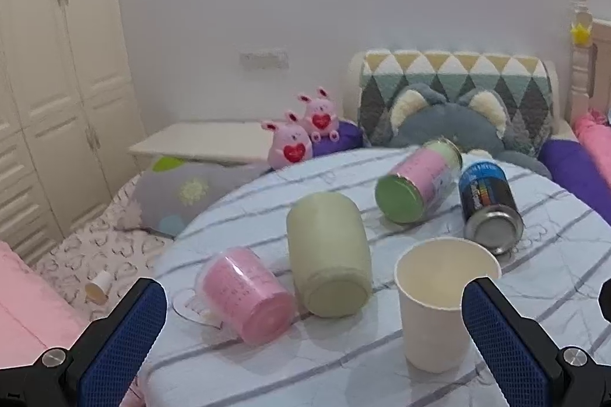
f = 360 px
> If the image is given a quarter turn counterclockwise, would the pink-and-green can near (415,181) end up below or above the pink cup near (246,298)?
Above.
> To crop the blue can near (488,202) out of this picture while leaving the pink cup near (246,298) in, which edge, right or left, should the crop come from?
Right.
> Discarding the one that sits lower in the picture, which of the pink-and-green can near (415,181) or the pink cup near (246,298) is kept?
The pink-and-green can.
